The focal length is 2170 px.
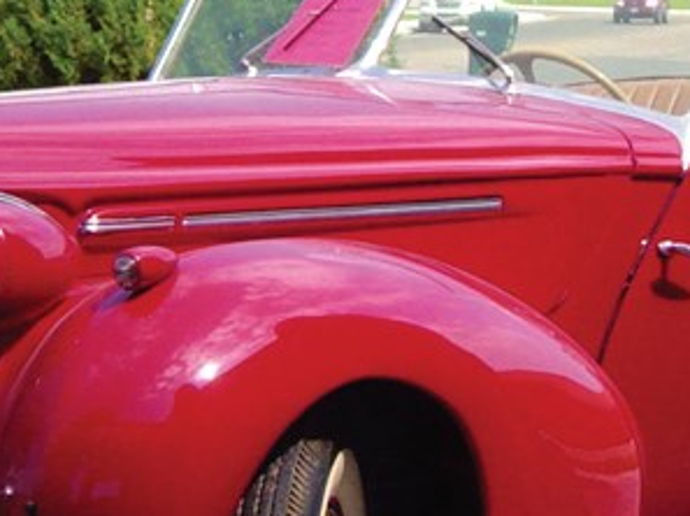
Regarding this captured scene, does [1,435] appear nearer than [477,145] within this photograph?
Yes

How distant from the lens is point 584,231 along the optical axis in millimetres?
4523

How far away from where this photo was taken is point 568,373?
13.4 ft

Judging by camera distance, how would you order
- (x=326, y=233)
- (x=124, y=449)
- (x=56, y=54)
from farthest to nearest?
(x=56, y=54) → (x=326, y=233) → (x=124, y=449)

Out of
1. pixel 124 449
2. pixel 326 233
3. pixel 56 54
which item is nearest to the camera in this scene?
pixel 124 449

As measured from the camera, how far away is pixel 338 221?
412 cm

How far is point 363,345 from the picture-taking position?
3653mm

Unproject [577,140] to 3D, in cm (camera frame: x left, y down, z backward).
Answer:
(-49, -25, -456)

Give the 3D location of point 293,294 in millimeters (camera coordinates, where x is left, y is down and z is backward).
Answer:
(85, 60, -3620)

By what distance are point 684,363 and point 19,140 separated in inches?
64.5

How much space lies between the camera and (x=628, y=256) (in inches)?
181

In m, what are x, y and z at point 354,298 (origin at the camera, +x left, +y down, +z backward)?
(-0.02, 0.07, -3.70)

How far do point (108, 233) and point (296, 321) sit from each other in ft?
1.39

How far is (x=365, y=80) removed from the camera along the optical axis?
16.6 feet

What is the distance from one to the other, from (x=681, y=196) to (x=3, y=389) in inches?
69.6

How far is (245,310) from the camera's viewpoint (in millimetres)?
3543

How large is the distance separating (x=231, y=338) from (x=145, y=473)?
28 centimetres

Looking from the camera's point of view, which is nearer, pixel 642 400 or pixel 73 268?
pixel 73 268

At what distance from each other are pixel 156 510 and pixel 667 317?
66.5 inches

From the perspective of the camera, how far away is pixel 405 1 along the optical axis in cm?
528

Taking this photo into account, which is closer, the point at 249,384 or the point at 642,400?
the point at 249,384

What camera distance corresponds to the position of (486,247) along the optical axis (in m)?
4.36

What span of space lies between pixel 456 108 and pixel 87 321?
1.38 m
